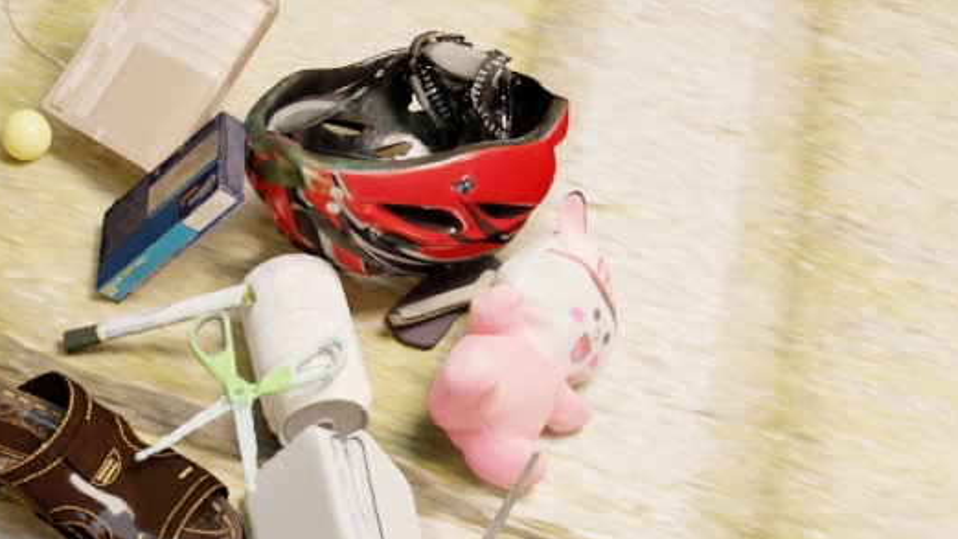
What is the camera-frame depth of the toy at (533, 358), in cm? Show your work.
Opposite edges: (578, 191), (494, 486)
Physical span parallel to the image plane ≈ 22.5 cm
Apparent span = √((578 − 494)² + (486 − 191)²) = 307 px
Focal length ≈ 1690 px
Distance = focal length × physical span ÷ apparent span = 1690 × 22.5 ÷ 307 = 123.9 cm
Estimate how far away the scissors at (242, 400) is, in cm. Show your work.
Opposite edges: (314, 342), (248, 494)
Physical span parallel to the image plane ≈ 11.2 cm
Apparent span = √((314 − 248)² + (494 − 342)²) = 166 px
Distance = focal length × physical span ÷ apparent span = 1690 × 11.2 ÷ 166 = 114.0 cm
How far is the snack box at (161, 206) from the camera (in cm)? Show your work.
Opposite edges: (95, 272), (246, 143)
Physical span parallel to the image plane ≈ 14.7 cm
Apparent span = √((246 − 95)² + (272 − 143)²) = 199 px
Distance = focal length × physical span ÷ apparent span = 1690 × 14.7 ÷ 199 = 124.8 cm
